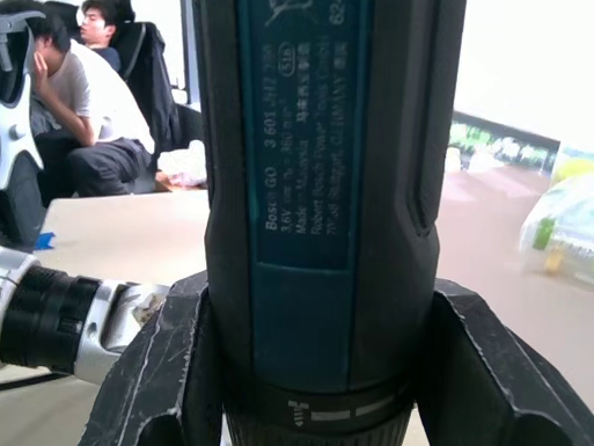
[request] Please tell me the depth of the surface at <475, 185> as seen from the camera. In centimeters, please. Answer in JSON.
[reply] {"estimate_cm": 75.1}
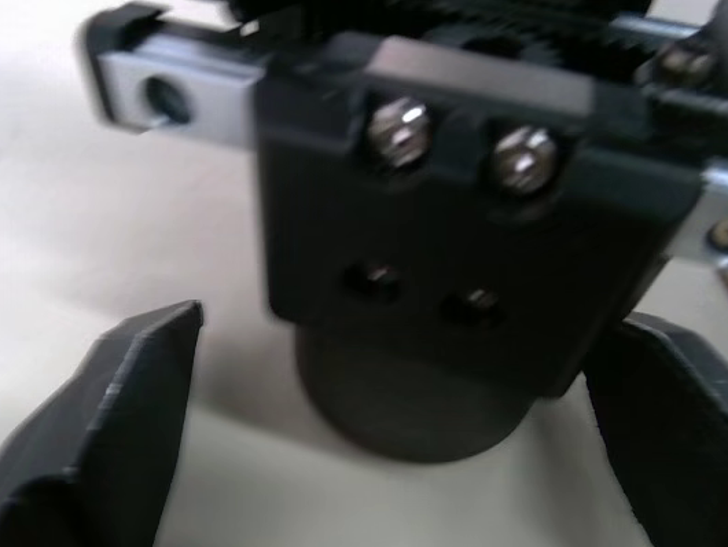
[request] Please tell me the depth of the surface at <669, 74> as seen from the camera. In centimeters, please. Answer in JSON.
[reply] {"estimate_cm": 6.3}
